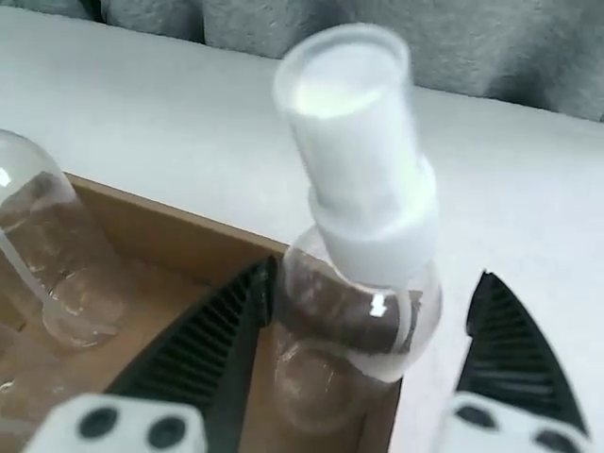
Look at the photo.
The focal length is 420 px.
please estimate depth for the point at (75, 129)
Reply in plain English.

309 mm.

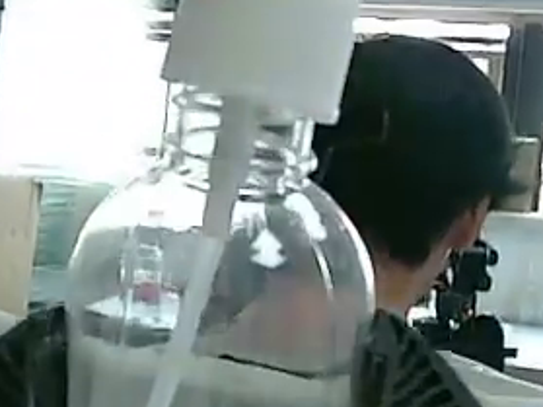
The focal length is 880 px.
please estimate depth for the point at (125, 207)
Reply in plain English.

124 mm.

